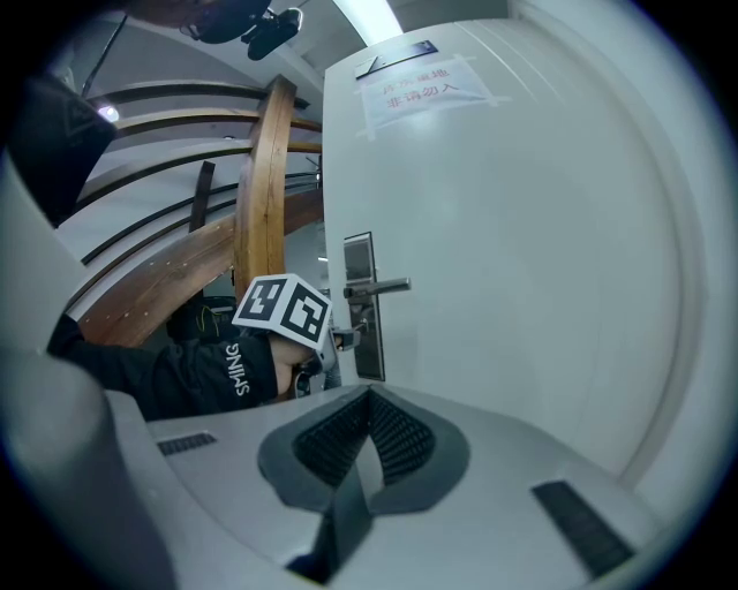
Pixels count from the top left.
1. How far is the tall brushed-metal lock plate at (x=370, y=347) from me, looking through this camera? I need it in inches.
approx. 14.6 in
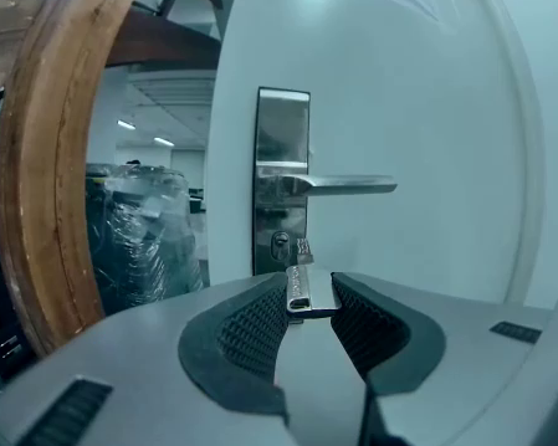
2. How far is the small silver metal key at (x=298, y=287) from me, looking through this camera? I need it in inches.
approx. 4.3 in
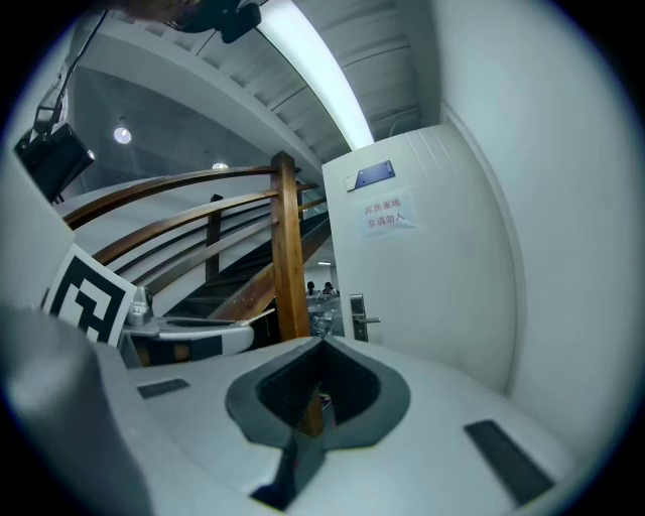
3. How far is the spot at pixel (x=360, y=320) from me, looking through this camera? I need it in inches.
approx. 26.9 in
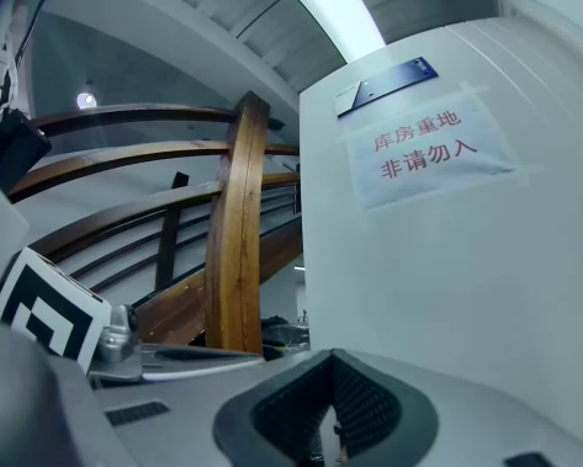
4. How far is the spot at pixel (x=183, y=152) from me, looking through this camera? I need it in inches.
approx. 25.6 in
